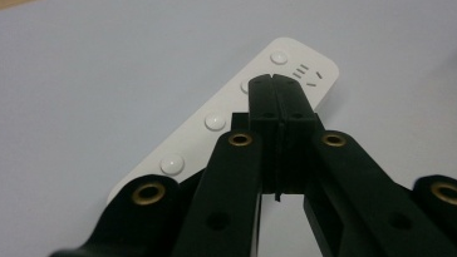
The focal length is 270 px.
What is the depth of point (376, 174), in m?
0.064
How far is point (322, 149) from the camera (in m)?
0.074
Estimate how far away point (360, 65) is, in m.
0.288
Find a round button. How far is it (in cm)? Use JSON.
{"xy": [171, 163], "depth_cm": 17.7}
